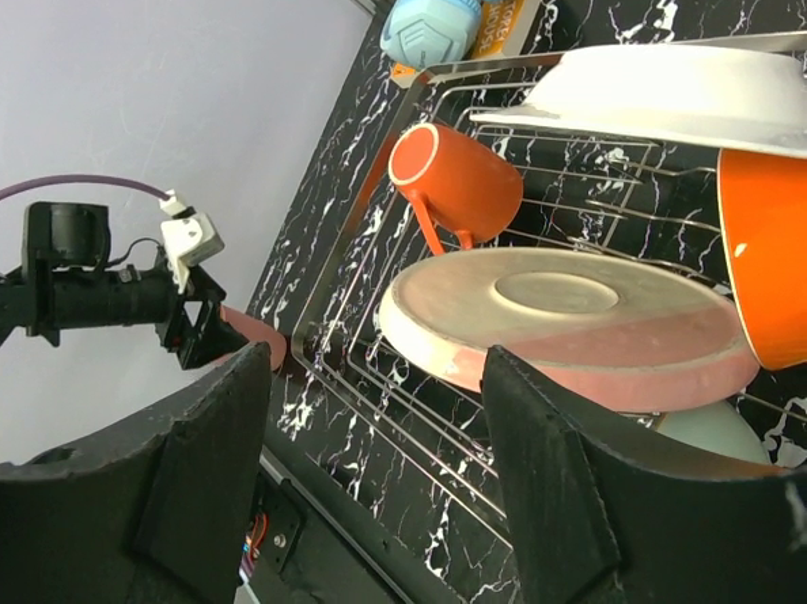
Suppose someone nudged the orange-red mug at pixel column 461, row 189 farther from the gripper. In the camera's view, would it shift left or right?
right

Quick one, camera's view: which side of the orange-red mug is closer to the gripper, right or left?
left

